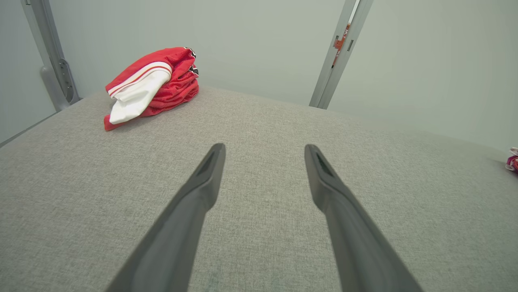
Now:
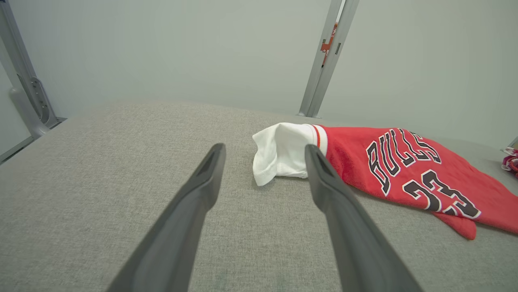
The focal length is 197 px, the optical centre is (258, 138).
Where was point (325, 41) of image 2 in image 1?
[338, 38]
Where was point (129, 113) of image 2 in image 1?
hidden
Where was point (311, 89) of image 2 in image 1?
[322, 84]
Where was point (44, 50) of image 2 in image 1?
[73, 33]
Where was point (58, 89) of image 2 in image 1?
[83, 71]
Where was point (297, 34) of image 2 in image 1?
[311, 29]
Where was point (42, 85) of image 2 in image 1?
[68, 66]
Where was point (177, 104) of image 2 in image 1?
hidden
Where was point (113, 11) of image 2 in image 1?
out of view
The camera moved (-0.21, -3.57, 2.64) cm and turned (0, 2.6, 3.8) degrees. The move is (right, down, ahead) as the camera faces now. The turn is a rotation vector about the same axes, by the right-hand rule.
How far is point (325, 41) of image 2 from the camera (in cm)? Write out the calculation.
In image 1: (338, 38)
Lens distortion: small
With the camera's turn undone = (338, 38) rotated by (0, -2.6, -3.8) degrees = (321, 35)
Parallax in y = 35 - 41 = -6 px, too small to triangulate
Depth by eye ≈ 62.6 cm
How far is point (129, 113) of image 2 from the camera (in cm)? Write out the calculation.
In image 1: hidden, so can't triangulate
Depth by eye ≈ 35.0 cm
